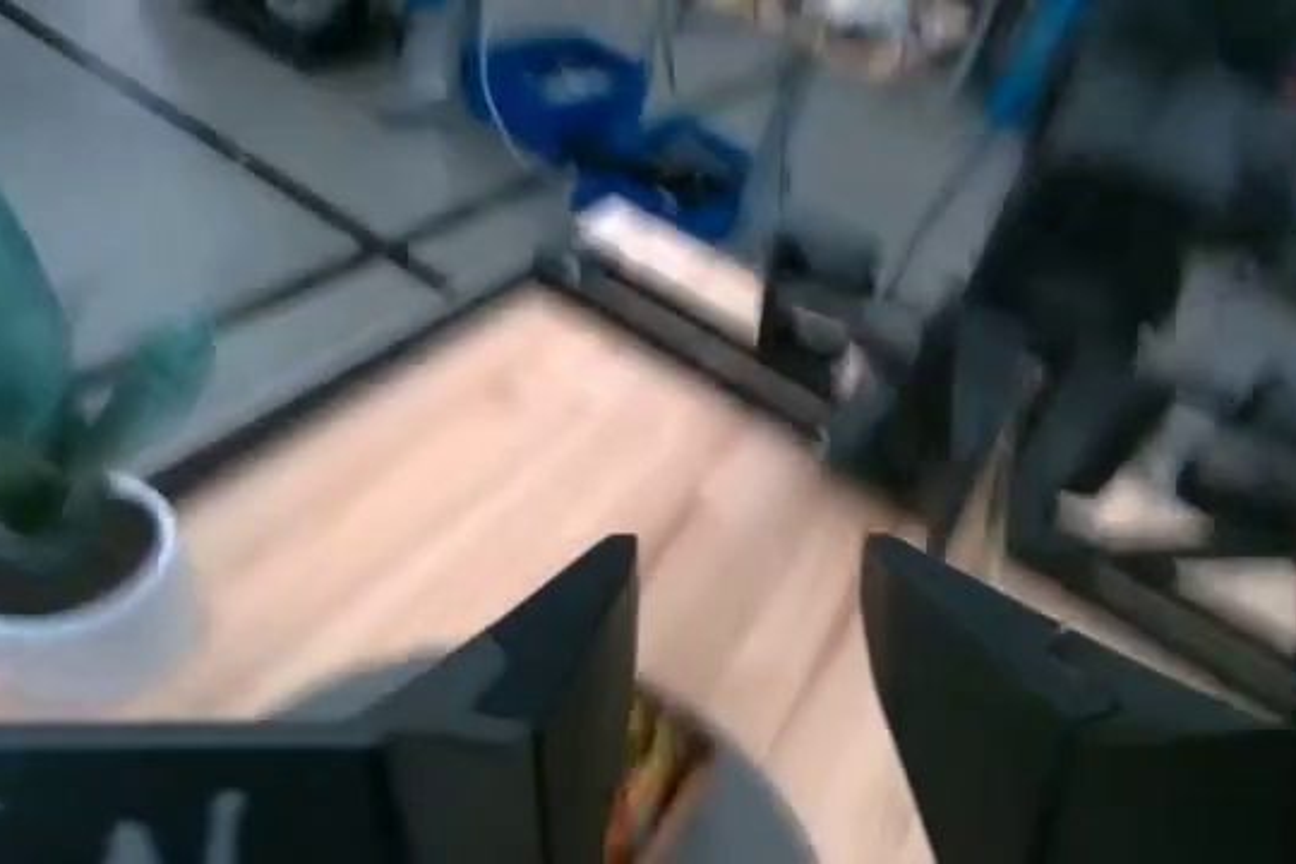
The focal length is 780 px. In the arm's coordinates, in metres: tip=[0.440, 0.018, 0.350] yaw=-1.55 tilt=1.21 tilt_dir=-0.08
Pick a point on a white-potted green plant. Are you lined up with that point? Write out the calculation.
White-potted green plant: pixel (42, 514)
Spot straight below the gripper: below the image
Offset right in the image ≈ -0.225 m
Offset up in the image ≈ 0.145 m
Image right, in the arm's axes = (cos(yaw), sin(yaw)) = (cos(-1.55), sin(-1.55)) = (0.021, -1.000)
Image up, in the arm's axes = (-sin(yaw), cos(yaw)) = (1.000, 0.021)
Move = offset right * image right + offset up * image up = -0.225 * (0.021, -1.000) + 0.145 * (1.000, 0.021) = (0.140, 0.228) m
New position = tip + move = (0.440, 0.018) + (0.140, 0.228) = (0.580, 0.246) m
Distance to move = sqrt(0.140^2 + 0.228^2) = 0.268 m
Lined up (within 0.02 m)? 0.268 >= 0.02, so no
